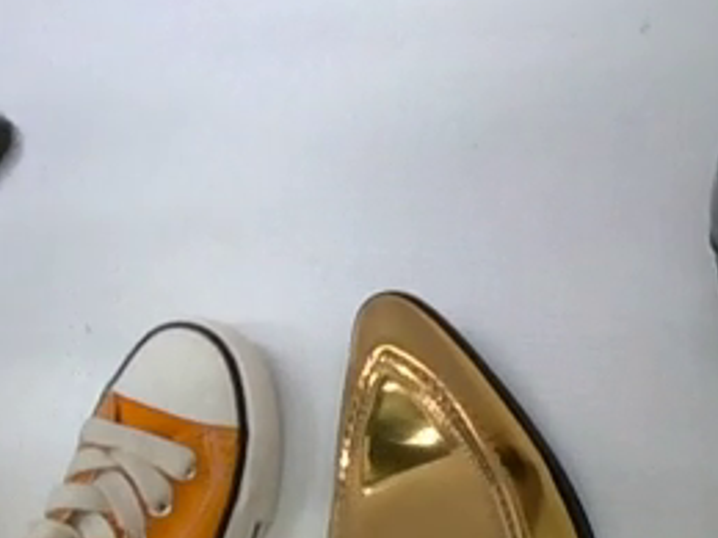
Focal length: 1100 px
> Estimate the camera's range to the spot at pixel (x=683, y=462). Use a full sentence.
The distance from the camera to the spot at pixel (x=683, y=462) is 0.418 metres.
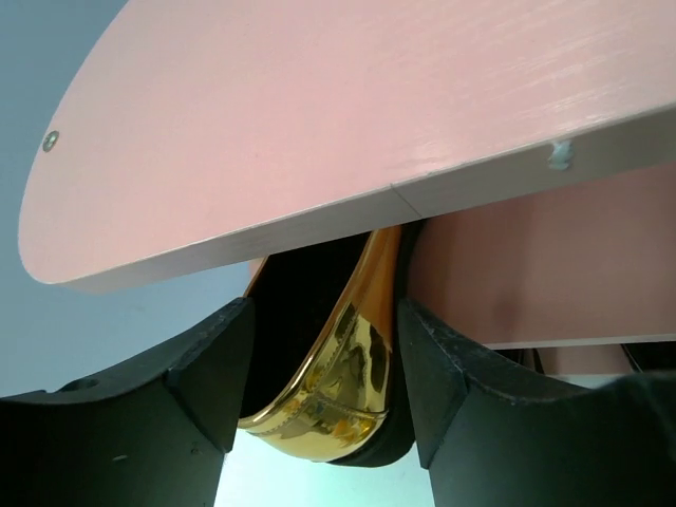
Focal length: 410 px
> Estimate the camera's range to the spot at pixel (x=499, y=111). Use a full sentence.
The distance from the camera to the spot at pixel (x=499, y=111) is 0.067 metres.
